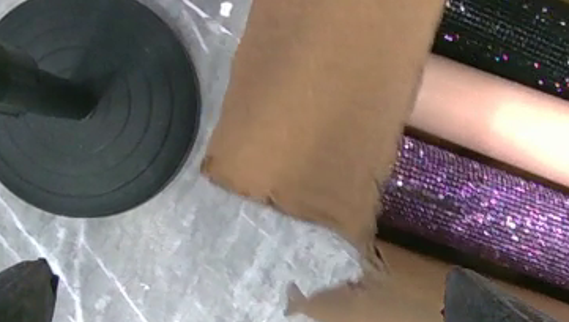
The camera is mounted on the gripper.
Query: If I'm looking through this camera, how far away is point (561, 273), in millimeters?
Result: 276 millimeters
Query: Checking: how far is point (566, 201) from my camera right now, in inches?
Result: 10.9 inches
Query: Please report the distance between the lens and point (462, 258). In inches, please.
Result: 11.3 inches
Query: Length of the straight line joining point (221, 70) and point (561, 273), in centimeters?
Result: 18.1 centimeters
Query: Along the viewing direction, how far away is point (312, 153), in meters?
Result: 0.184 meters
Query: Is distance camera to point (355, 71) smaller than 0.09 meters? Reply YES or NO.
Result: NO
